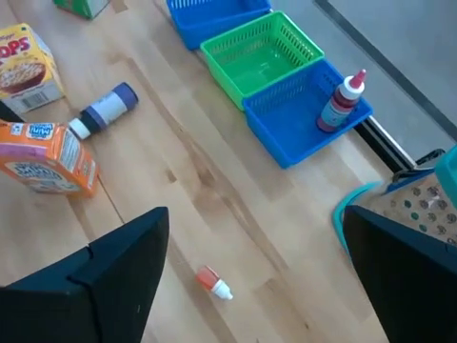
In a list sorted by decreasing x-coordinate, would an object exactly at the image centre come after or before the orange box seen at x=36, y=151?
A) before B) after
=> A) before
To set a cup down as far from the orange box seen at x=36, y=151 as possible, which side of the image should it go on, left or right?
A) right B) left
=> A) right
